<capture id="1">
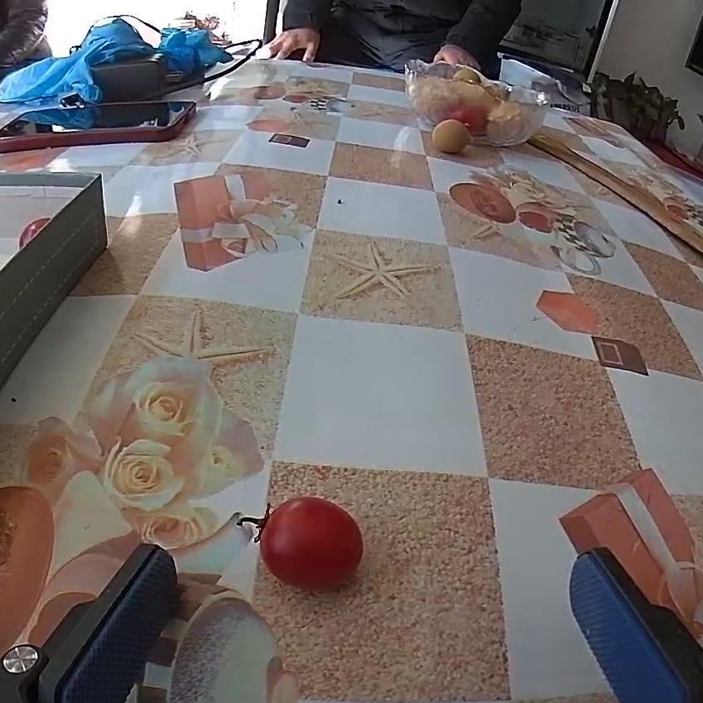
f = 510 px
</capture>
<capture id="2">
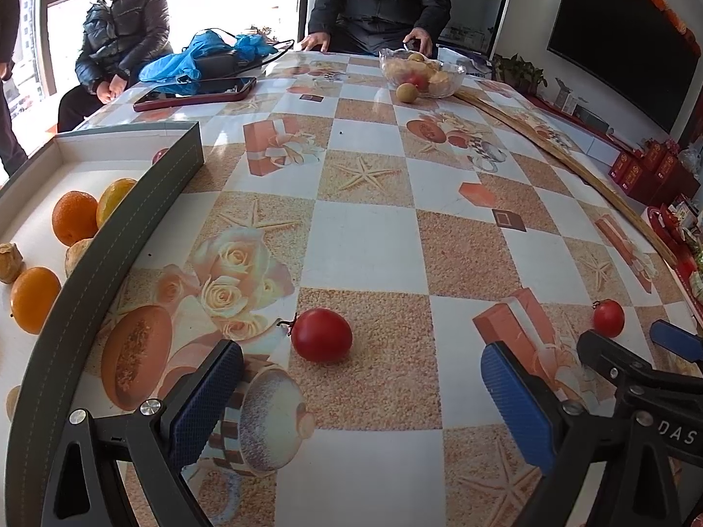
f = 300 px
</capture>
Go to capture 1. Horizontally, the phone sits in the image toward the left.
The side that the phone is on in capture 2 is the left.
